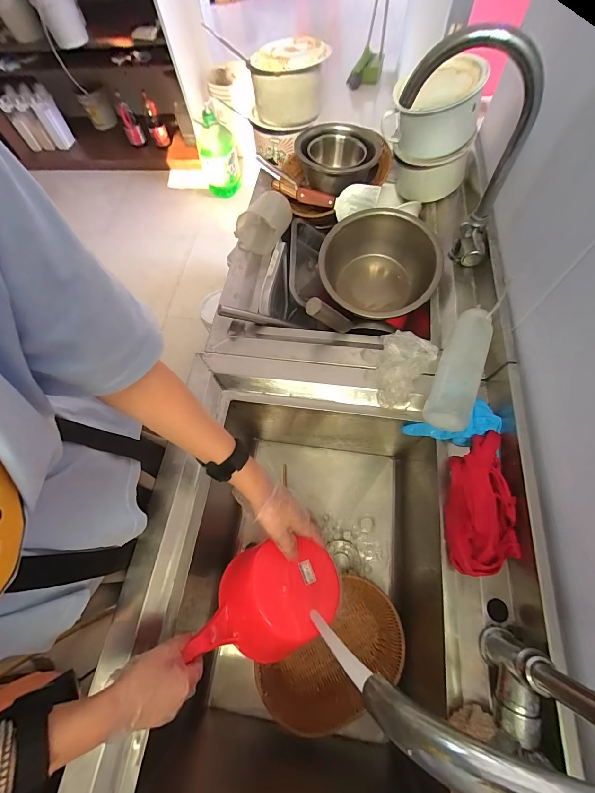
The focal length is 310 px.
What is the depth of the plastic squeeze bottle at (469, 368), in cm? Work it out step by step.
Edges: (505, 287), (462, 430)
Physical span ~ 25.0 cm
Span in the image = sqrt((505 - 462)**2 + (430 - 287)**2) = 149 px
Depth = focal length * physical span / span in the image = 310 * 25.0 / 149 = 52.0 cm
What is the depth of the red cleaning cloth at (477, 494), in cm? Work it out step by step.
Edges: (475, 436), (489, 576)
Physical span ~ 20.4 cm
Span in the image = sqrt((489 - 475)**2 + (576 - 436)**2) = 141 px
Depth = focal length * physical span / span in the image = 310 * 20.4 / 141 = 44.9 cm
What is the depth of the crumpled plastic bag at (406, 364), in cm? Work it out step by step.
Edges: (404, 331), (404, 407)
Physical span ~ 13.6 cm
Span in the image = 407 - 331 = 76 px
Depth = focal length * physical span / span in the image = 310 * 13.6 / 76 = 55.5 cm
